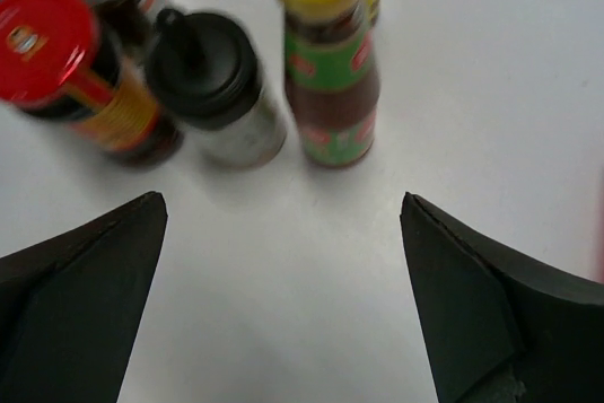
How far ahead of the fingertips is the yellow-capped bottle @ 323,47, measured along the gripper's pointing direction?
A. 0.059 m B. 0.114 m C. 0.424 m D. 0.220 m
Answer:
A
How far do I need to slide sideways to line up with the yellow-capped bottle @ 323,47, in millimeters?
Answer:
Right by 15 mm
